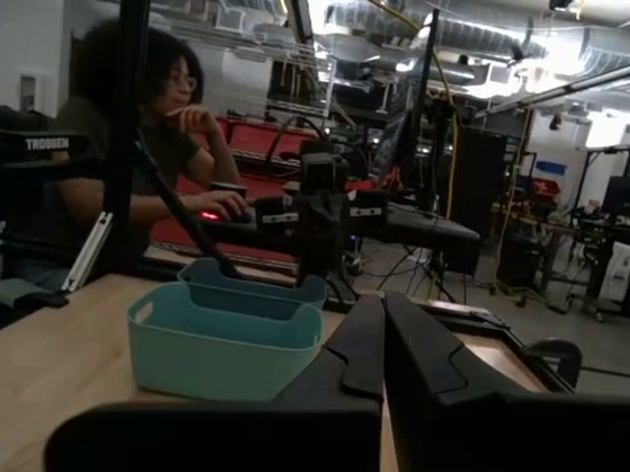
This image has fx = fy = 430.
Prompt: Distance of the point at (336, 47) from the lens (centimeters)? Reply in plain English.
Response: In camera coordinates, the point at (336, 47) has a depth of 434.0 cm.

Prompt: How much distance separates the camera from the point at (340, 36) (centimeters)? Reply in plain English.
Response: The distance between the lens and the point at (340, 36) is 430.8 cm.

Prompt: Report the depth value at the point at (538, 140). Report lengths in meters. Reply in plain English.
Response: Along the camera's viewing axis, the point at (538, 140) is 4.790 m out.

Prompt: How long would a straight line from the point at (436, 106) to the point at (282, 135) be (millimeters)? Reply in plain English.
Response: distance from the point at (436, 106) to the point at (282, 135) is roughly 1224 mm

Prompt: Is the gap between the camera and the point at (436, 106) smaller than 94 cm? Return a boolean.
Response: false

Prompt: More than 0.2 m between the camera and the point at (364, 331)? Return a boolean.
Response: false

